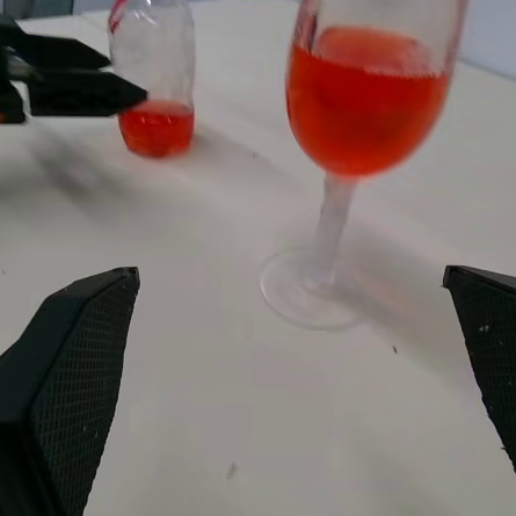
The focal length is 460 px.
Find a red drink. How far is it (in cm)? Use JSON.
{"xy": [364, 93], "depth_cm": 16.7}
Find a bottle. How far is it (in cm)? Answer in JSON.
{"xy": [151, 20], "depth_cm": 31.5}
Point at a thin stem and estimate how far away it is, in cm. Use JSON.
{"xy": [339, 190], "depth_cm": 21.9}
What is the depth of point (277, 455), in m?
0.194
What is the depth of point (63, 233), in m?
0.287
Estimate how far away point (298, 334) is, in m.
0.246
